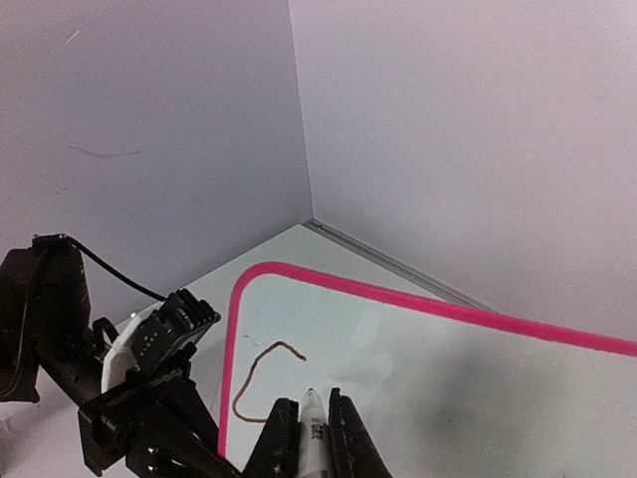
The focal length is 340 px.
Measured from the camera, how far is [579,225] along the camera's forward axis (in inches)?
13.06

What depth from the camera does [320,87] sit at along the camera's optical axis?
596 mm

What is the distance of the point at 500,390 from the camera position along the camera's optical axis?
118 mm

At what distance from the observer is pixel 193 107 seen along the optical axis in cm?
51.6

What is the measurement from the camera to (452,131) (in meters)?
0.431

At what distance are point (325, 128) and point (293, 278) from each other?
1.756 feet

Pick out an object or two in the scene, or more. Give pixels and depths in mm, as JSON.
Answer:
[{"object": "white marker", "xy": [311, 429], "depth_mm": 76}]

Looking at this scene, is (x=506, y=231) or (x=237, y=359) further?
(x=506, y=231)

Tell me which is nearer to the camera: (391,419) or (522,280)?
(391,419)

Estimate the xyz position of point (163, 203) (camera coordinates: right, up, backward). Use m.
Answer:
(-0.250, 0.061, -0.545)

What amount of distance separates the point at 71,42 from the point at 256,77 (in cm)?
33.0

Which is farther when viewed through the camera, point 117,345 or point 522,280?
point 522,280

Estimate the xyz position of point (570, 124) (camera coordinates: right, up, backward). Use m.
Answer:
(0.292, 0.129, -0.295)

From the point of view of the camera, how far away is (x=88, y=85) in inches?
15.17

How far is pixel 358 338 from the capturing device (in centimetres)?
14.6

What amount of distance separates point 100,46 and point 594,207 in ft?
2.237

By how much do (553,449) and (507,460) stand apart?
0.072 ft

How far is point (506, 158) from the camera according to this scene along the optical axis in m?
0.384
